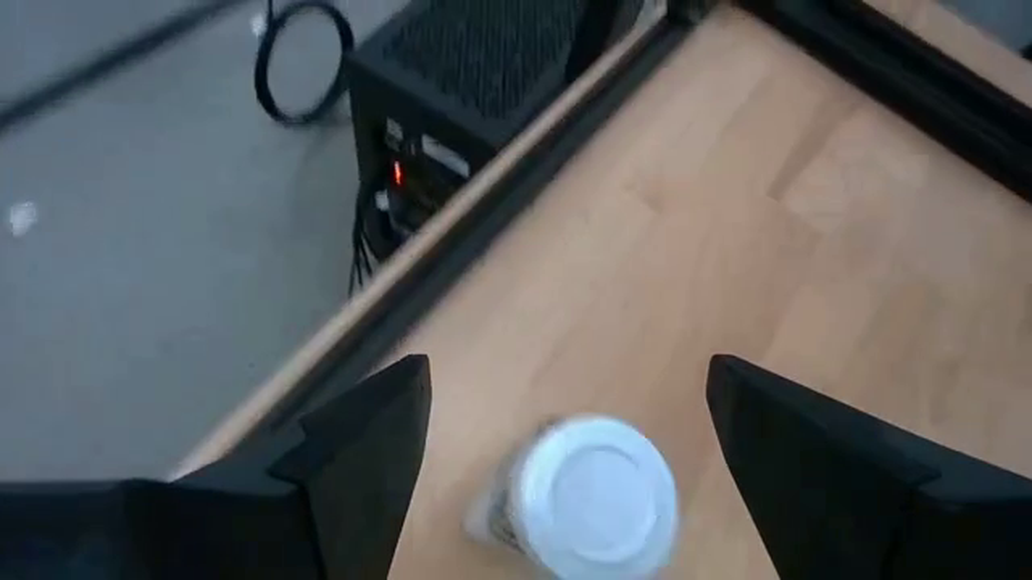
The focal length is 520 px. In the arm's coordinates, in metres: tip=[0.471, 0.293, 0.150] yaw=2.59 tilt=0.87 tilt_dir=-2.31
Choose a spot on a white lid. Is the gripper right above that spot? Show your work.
White lid: at (597, 492)
Spot straight below the gripper: (476, 488)
Error right in the image: about 0.019 m
Error up in the image: about -0.015 m
Image right, in the arm's axes = (cos(yaw), sin(yaw)) = (cos(2.59), sin(2.59)) = (-0.852, 0.524)
Image up, in the arm's axes = (-sin(yaw), cos(yaw)) = (-0.524, -0.852)
Move = error right * image right + error up * image up = 0.019 * (-0.852, 0.524) + (-0.015) * (-0.524, -0.852) = (-0.008, 0.023) m
Goal = tip + move = (0.471, 0.293) + (-0.008, 0.023) = (0.463, 0.316) m
Distance to move = sqrt((-0.008)^2 + 0.023^2) = 0.024 m
Lined up (within 0.02 m)? 0.024 >= 0.02, so no
